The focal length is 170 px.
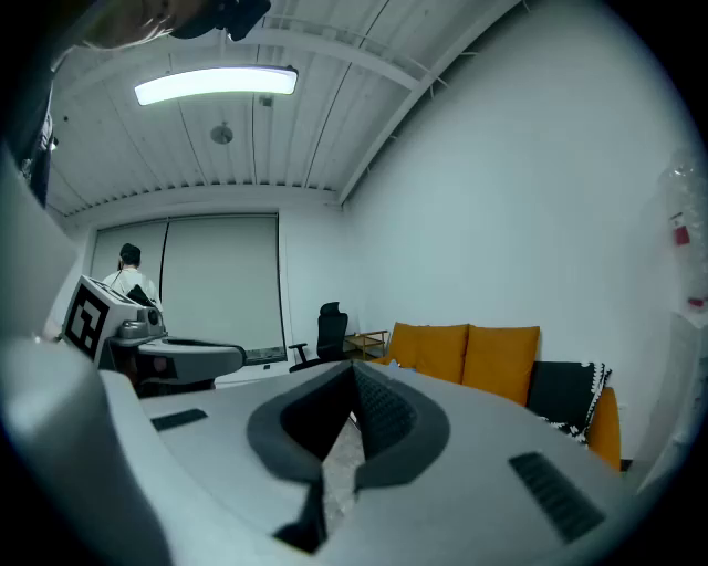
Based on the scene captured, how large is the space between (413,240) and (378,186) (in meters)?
0.876

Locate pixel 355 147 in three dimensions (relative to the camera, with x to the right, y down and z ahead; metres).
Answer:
(0.029, -1.603, 1.682)

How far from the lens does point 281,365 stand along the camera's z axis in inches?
75.51

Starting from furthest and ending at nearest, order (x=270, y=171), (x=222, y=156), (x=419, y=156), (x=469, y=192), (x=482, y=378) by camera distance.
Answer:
(x=270, y=171)
(x=222, y=156)
(x=419, y=156)
(x=469, y=192)
(x=482, y=378)

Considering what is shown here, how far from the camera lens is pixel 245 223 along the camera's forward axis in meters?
2.074

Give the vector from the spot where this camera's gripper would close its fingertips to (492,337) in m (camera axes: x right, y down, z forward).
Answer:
(0.755, 0.249, 0.610)

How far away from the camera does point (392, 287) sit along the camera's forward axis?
1.630m

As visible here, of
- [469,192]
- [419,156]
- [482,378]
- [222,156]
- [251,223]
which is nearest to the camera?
[482,378]

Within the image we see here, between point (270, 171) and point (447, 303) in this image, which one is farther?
point (270, 171)

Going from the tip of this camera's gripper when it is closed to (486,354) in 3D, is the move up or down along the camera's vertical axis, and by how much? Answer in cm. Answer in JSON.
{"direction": "down", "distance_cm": 33.6}

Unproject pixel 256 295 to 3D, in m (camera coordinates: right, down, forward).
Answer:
(-1.276, 0.188, 2.011)

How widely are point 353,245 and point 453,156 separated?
1651 millimetres

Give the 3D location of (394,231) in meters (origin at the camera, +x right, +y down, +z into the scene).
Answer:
(0.402, -0.488, 1.569)

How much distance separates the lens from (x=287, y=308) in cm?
199.8

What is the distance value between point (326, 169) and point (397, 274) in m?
1.707

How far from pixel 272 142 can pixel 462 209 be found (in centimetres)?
195.8

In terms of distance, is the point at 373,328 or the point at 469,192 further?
the point at 373,328

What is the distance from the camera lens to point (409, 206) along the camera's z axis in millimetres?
1366

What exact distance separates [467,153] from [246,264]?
2.582 metres

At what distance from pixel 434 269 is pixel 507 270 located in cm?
51.9

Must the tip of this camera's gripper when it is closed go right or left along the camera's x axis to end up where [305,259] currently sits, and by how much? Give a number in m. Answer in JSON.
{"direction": "left", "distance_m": 0.633}

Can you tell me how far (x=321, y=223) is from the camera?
93.31 inches

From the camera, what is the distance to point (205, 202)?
5.519 feet

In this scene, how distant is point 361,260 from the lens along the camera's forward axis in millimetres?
2173

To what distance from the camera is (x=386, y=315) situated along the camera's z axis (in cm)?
171.1

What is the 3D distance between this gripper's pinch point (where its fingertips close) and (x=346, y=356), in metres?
2.042
